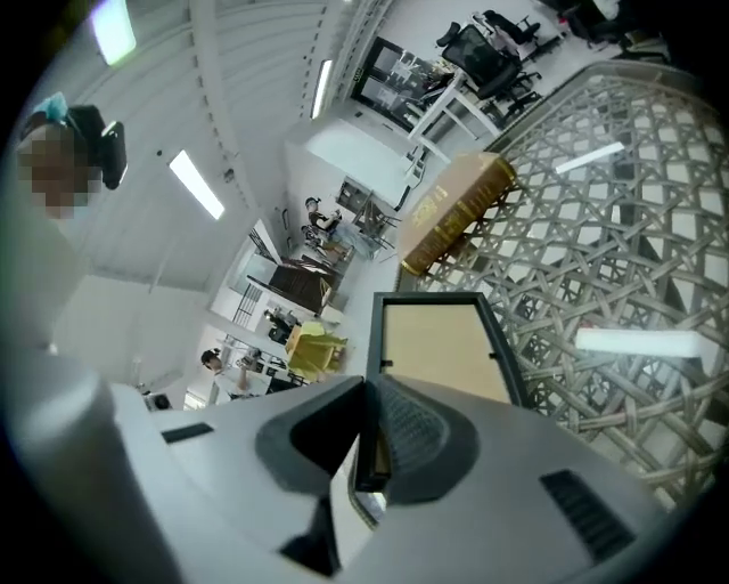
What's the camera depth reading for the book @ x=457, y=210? Approximately 0.7 ft
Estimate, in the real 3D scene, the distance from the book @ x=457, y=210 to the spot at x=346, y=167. Approximately 11.7 ft
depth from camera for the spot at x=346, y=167 Approximately 9.5 ft
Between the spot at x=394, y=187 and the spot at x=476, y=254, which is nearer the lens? The spot at x=476, y=254
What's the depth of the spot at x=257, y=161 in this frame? Approximately 7.5 ft
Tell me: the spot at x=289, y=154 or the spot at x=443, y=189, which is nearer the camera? The spot at x=443, y=189
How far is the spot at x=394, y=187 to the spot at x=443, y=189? Approximately 11.8 ft
